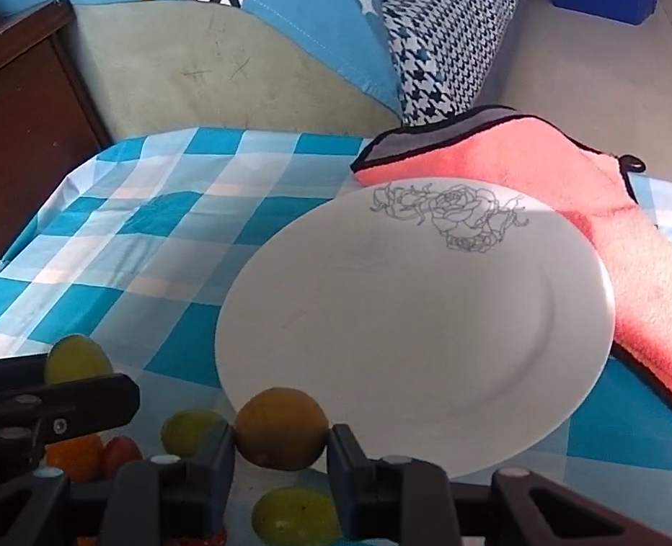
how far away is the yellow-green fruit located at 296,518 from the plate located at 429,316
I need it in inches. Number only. 5.0
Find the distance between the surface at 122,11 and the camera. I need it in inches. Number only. 16.9
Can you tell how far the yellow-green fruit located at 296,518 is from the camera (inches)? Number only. 7.4
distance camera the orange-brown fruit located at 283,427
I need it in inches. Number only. 5.4
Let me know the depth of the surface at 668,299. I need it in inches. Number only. 8.7
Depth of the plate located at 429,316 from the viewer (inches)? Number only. 10.7
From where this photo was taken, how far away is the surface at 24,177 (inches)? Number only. 17.6
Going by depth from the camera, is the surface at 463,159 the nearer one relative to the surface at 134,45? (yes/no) Yes.
